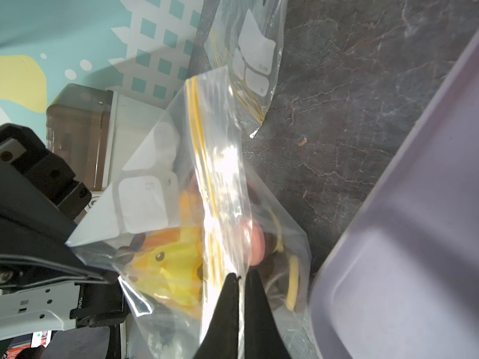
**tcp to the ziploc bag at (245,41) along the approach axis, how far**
approximately 15.5 cm

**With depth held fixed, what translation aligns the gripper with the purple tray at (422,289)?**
right by 8.8 cm and down by 0.2 cm

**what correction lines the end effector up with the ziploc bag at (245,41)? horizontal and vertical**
right by 0.4 cm and up by 10.7 cm

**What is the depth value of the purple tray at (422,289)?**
approximately 9.6 cm

